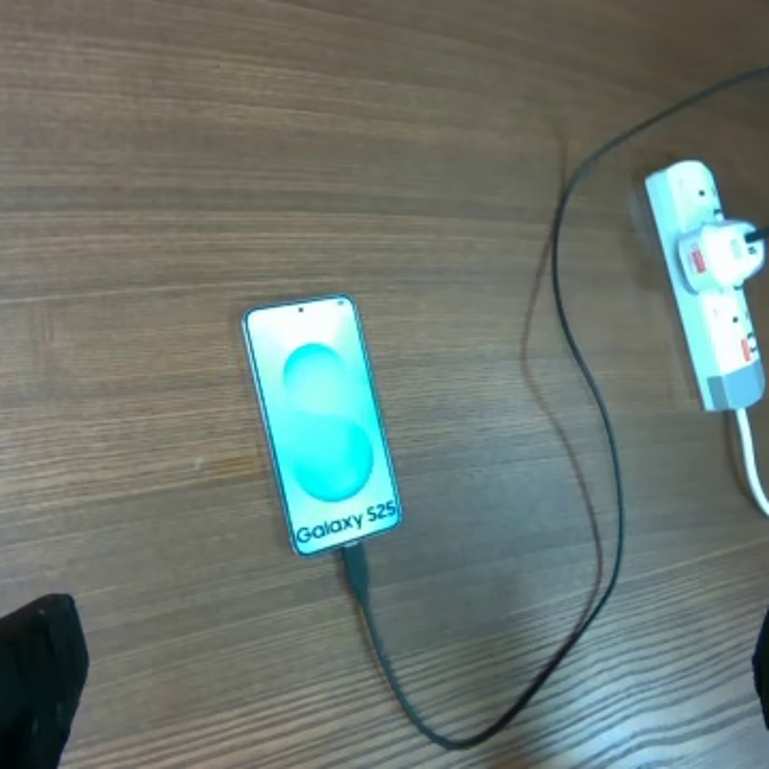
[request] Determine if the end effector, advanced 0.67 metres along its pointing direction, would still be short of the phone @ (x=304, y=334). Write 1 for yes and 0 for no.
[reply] 0
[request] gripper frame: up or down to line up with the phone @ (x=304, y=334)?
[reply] Down
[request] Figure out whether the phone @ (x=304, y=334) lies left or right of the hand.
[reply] Left!
